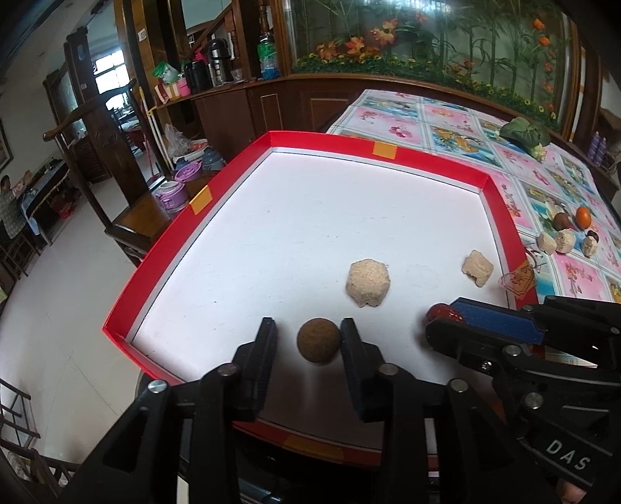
nearest to cam (point <155, 126>|point <227, 91>):
Point <227, 91>.
nearest to cam (point <451, 152>|point <115, 289>):
Point <451, 152>.
nearest to cam (point <222, 158>|point <289, 96>):
Point <289, 96>.
point <318, 200> z distance from camera:
203mm.
